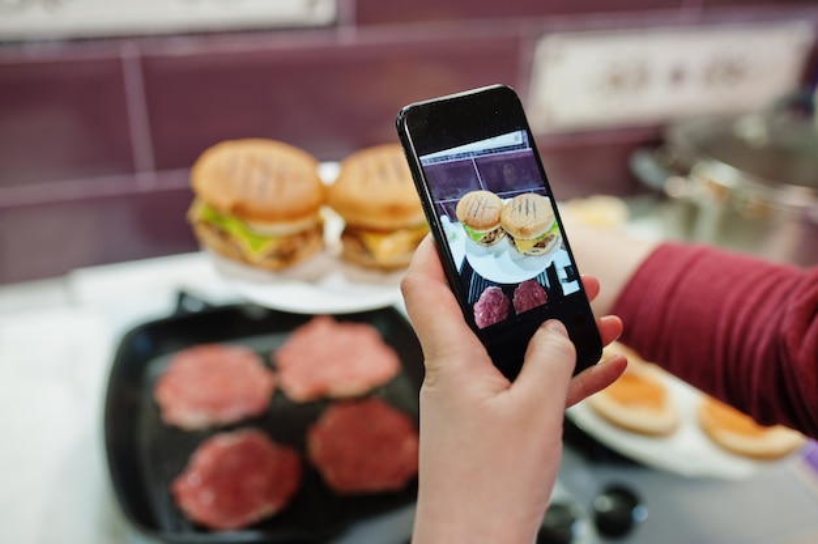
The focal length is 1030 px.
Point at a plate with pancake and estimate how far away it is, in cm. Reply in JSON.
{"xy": [680, 426], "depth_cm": 95.5}
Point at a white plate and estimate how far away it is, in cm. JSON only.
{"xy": [673, 446], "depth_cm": 92.8}
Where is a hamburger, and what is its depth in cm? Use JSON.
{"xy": [258, 203], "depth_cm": 85.9}
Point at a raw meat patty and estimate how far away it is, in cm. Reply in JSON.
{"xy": [237, 480], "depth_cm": 87.8}
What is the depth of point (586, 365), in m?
0.598
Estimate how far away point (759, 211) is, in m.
1.018
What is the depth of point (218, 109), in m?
1.034
